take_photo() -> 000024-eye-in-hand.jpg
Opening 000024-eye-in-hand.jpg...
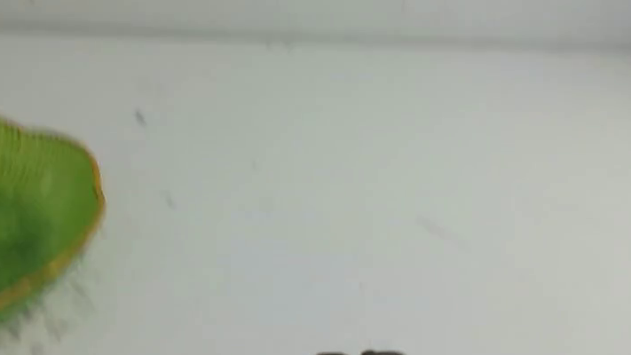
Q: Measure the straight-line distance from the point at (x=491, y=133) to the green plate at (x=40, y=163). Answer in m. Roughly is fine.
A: about 0.32 meters
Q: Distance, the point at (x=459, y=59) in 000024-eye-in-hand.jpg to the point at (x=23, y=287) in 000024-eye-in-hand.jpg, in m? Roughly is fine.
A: about 0.48 meters
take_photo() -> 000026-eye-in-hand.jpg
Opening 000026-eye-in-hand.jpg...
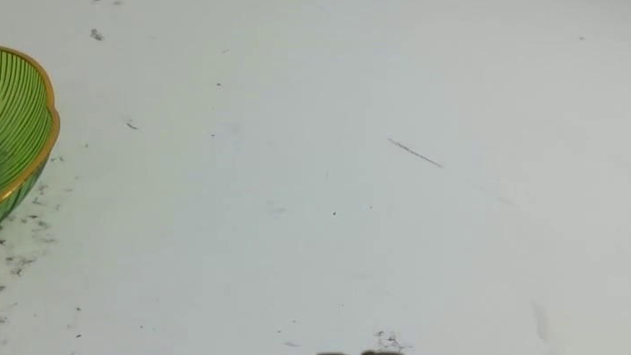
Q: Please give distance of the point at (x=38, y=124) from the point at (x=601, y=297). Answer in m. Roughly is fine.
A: about 0.28 meters
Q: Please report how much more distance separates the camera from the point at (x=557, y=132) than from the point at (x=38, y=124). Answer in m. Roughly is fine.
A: about 0.07 meters
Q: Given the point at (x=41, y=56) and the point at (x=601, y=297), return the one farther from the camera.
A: the point at (x=41, y=56)
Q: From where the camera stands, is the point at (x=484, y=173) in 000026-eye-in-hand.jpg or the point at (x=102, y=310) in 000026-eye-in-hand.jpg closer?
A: the point at (x=102, y=310) in 000026-eye-in-hand.jpg
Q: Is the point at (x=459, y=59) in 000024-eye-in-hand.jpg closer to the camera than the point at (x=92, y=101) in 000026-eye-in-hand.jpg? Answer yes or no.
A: no
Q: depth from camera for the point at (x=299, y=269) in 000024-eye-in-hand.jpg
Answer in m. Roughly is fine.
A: about 0.42 meters
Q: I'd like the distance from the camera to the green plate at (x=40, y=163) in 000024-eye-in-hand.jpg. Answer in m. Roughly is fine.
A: about 0.47 meters
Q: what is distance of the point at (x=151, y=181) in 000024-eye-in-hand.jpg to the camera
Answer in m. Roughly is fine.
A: about 0.50 meters
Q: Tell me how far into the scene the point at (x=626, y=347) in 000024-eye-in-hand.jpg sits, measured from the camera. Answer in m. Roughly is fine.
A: about 0.38 meters
